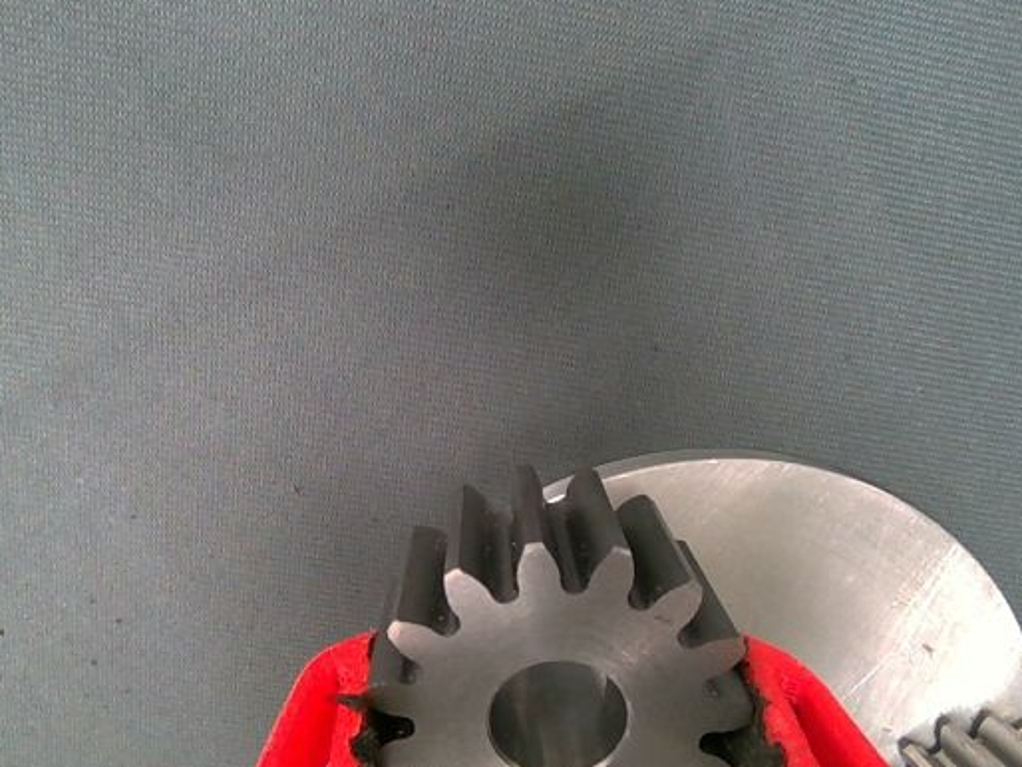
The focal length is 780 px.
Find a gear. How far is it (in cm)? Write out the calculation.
Location: (603, 670)
Edge pixels: (391, 620), (744, 722)
Apparent span = √((744 − 391)² + (722 − 620)²) = 367 px
Real span ≈ 3.9 cm
Depth = focal length × real span ÷ apparent span = 780 × 3.9 ÷ 367 = 8.3 cm
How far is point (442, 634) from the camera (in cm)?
8.0
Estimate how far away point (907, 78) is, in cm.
12.6
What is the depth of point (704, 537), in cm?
13.8
